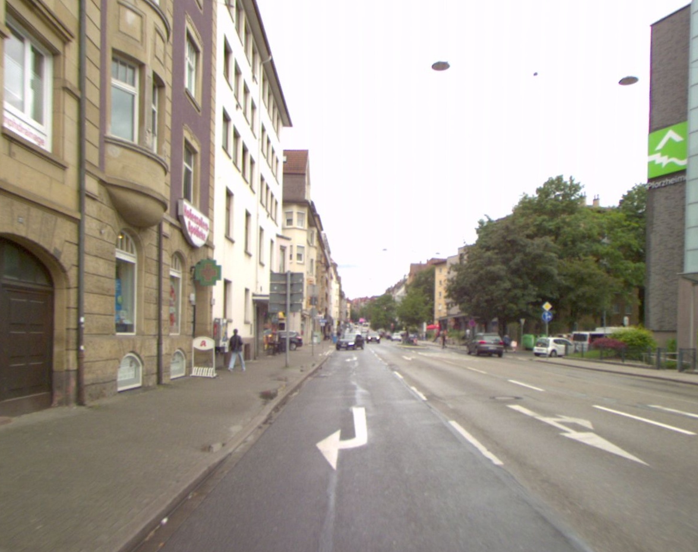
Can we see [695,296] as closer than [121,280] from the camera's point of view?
No

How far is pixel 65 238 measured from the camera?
9.60 meters

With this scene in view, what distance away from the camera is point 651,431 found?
8.22 m

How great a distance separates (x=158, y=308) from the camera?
45.2 ft

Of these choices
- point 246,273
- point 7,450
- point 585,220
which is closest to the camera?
point 7,450

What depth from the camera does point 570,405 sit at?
449 inches

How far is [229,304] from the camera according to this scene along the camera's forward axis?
22.4 metres

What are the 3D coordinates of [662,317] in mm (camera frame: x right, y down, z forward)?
(19324, 2676, 33368)

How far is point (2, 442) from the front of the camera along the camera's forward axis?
7.22 metres

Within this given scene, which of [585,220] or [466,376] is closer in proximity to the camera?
[466,376]

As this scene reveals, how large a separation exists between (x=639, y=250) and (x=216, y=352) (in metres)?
64.0

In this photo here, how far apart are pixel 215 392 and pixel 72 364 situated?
4.89 meters

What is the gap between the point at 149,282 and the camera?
13400 millimetres

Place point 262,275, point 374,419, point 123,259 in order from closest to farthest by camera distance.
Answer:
point 374,419, point 123,259, point 262,275

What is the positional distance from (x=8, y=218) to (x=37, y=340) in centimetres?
225

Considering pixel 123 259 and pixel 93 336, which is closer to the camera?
pixel 93 336

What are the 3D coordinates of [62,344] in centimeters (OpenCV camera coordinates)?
(-512, 124, 953)

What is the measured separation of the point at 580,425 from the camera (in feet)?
29.7

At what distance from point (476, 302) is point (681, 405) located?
1725 inches

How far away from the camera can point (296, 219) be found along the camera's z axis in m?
51.7

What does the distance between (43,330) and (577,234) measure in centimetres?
5945

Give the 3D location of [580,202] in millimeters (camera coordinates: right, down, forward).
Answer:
(26610, -8097, 63975)

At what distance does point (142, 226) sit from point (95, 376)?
3.56 meters
